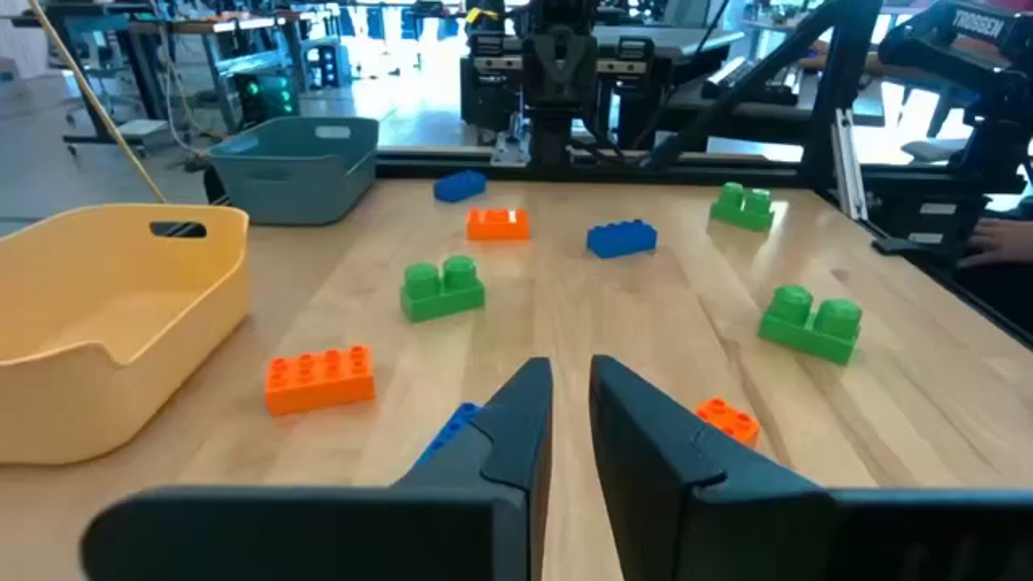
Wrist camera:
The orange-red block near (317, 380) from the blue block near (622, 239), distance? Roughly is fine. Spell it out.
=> twelve inches
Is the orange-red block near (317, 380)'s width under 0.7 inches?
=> no
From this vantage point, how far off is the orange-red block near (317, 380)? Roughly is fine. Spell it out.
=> thirteen inches
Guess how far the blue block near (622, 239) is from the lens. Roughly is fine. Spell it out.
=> twenty inches
